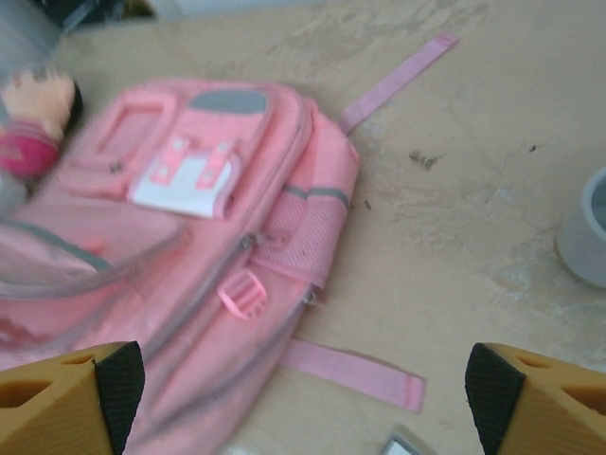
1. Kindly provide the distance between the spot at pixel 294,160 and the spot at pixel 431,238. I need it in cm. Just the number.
14.9
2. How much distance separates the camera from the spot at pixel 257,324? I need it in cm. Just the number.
29.8
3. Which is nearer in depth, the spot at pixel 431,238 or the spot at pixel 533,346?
spot at pixel 533,346
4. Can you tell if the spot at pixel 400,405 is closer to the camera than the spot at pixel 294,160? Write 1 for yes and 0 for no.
1
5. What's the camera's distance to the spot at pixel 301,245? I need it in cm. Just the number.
32.0
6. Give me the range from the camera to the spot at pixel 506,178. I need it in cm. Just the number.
34.4
